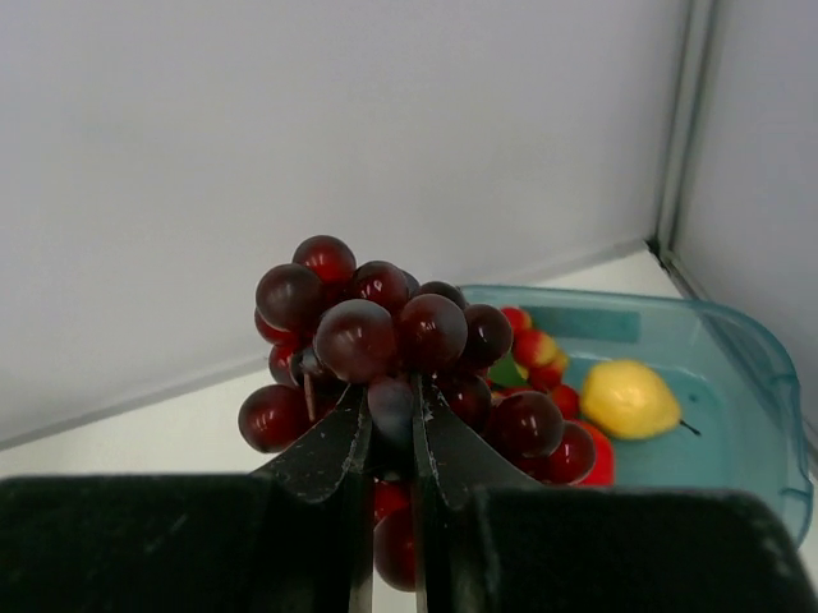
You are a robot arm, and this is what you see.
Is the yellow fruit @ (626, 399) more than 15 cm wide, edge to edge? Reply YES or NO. NO.
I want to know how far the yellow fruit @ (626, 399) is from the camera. It's 45.2 cm away.
